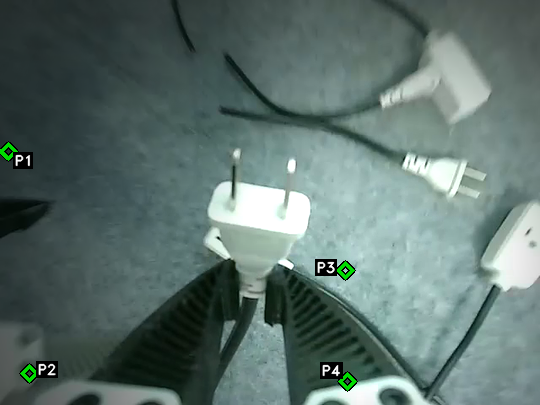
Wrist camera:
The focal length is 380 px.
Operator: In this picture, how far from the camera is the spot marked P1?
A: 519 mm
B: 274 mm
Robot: B
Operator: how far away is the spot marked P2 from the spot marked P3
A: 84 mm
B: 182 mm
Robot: B
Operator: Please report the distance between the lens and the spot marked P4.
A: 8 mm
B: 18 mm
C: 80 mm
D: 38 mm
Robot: C
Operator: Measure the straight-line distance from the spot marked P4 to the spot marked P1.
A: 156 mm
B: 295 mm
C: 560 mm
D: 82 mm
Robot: B
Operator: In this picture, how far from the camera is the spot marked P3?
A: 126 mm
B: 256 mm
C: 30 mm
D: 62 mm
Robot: B
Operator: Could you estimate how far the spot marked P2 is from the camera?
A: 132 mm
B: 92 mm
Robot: A
